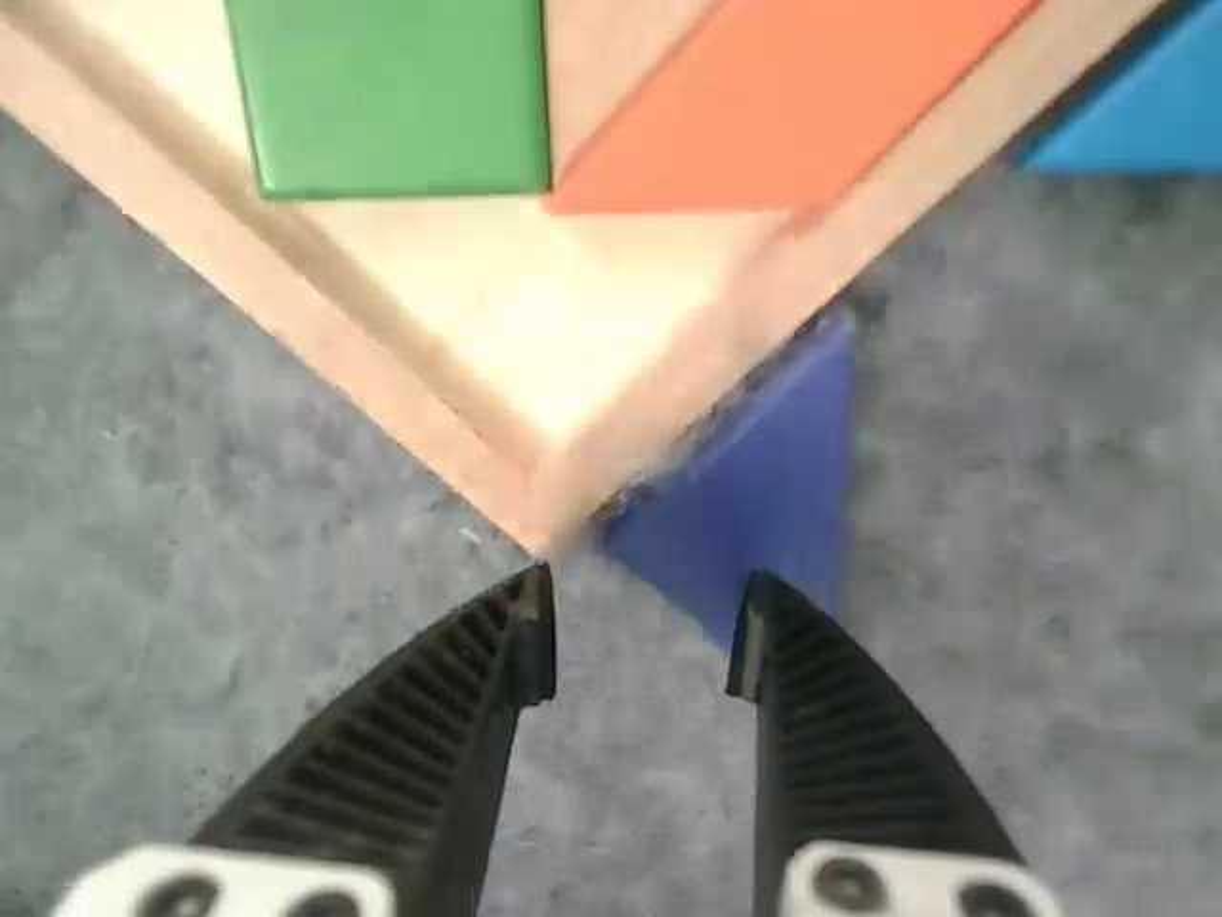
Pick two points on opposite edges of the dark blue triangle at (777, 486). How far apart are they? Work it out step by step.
True size: about 2.8 cm
Opposite edges: (713, 416), (843, 558)
Size in pixels = sqrt((843 - 713)^2 + (558 - 416)^2) = 193 px
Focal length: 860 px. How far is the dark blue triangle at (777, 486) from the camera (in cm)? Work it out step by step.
Depth = focal length * true size / size in pixels = 860 * 2.8 / 193 = 12.5 cm
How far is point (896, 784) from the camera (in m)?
0.086
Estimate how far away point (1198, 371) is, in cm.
12.2
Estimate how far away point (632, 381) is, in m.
0.118
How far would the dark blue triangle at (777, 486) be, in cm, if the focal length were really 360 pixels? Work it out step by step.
Depth = focal length * true size / size in pixels = 360 * 2.8 / 193 = 5.2 cm
